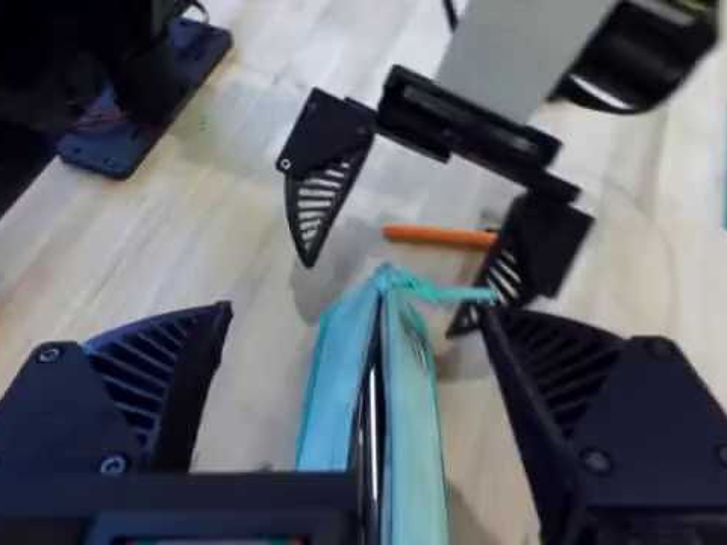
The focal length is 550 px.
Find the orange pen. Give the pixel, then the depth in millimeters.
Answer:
(443, 235), 439 millimeters

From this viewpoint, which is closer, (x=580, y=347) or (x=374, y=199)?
(x=580, y=347)

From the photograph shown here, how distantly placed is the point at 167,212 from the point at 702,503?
41.9cm

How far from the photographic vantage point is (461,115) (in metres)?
0.29

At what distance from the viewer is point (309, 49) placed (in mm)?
550

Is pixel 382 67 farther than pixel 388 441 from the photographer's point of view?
Yes

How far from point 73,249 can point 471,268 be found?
31.1cm

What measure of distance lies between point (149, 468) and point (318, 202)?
23.3cm

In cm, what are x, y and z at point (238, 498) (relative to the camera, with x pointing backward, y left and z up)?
(-9.8, 2.2, -4.0)

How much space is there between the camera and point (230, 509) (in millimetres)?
97

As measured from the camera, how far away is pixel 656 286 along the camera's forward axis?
1.427ft

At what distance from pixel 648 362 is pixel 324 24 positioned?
52.4cm

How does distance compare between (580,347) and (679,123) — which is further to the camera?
(679,123)

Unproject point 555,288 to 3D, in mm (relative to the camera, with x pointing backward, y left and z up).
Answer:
(-305, -104, -9)

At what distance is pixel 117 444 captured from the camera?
0.12m

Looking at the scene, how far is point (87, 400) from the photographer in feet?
0.42

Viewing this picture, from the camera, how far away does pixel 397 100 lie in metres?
0.30

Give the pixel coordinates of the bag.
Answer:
(367, 409)

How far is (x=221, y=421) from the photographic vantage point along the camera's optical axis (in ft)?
1.21
